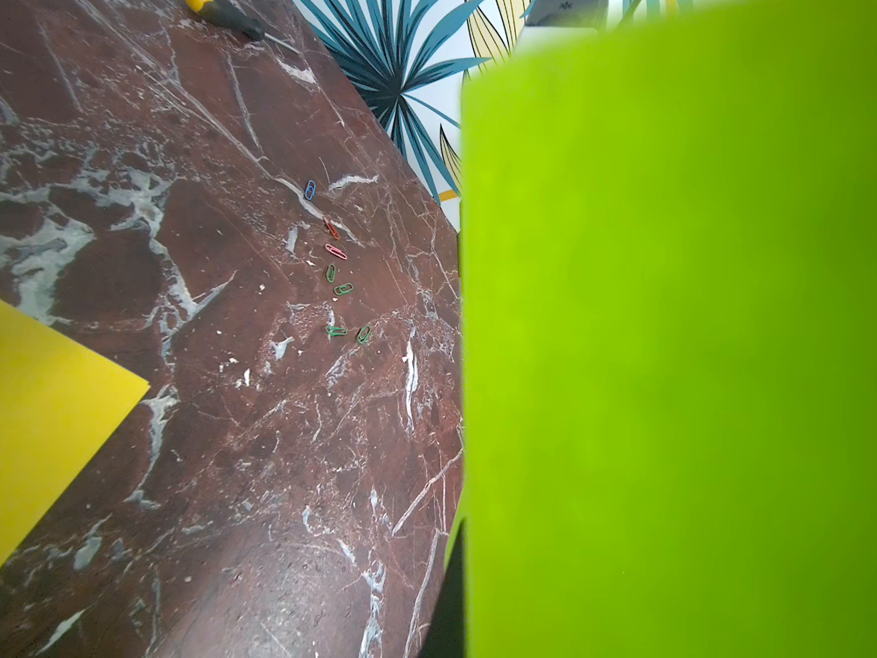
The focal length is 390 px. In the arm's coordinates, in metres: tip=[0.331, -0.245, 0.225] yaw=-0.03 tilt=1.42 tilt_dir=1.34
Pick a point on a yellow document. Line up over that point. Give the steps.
Yellow document: pixel (31, 398)
Going straight down, the gripper lands at: (125, 650)
Offset right in the picture: about -0.092 m
Offset up in the picture: about 0.078 m
Picture right, in the arm's axes = (cos(yaw), sin(yaw)) = (cos(-0.03), sin(-0.03)) = (1.000, -0.030)
Picture up, in the arm's axes = (-sin(yaw), cos(yaw)) = (0.030, 1.000)
Move = offset right * picture right + offset up * picture up = -0.092 * (1.000, -0.030) + 0.078 * (0.030, 1.000) = (-0.090, 0.081) m
New position = tip + move = (0.331, -0.245) + (-0.090, 0.081) = (0.241, -0.164) m
Distance to move = sqrt((-0.090)^2 + 0.081^2) = 0.121 m
Lined up already (within 0.02 m)? 0.121 >= 0.02, so no
